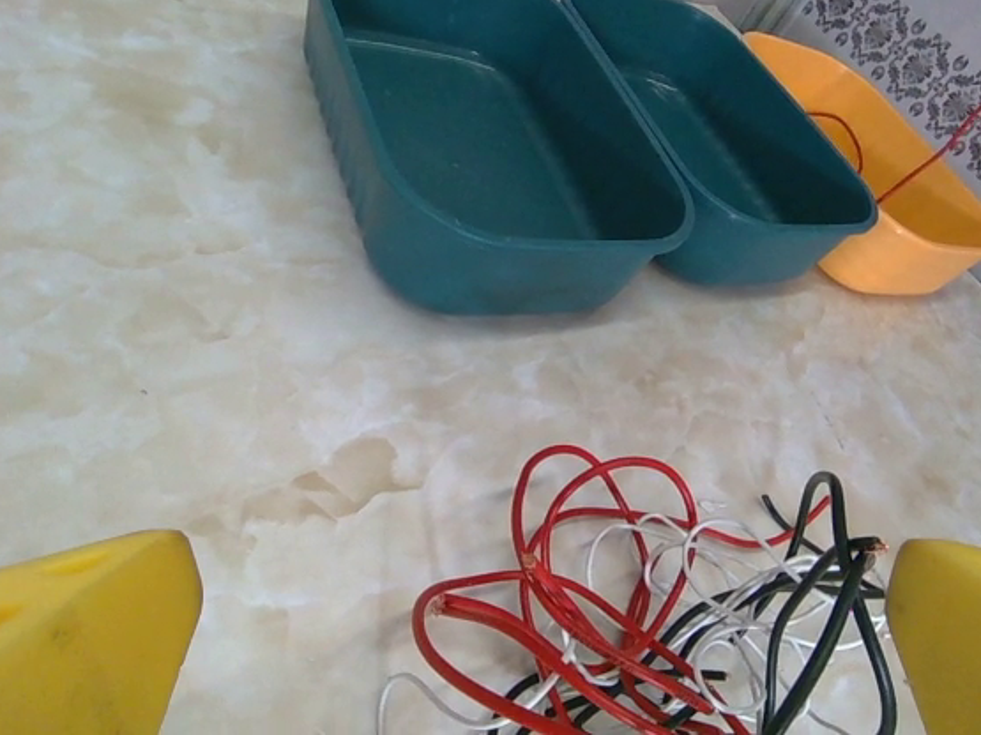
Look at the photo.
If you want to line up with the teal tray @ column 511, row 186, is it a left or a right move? From what I can see, left.
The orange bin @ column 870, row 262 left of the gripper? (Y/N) N
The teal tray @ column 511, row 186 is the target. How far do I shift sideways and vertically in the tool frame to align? It's 18 millimeters left and 36 millimeters down.
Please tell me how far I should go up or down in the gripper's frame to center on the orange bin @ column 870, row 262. Shift 100 millimeters down.
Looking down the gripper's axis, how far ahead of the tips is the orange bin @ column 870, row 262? Close to 369 millimeters.
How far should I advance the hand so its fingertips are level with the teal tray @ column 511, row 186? 323 millimeters.
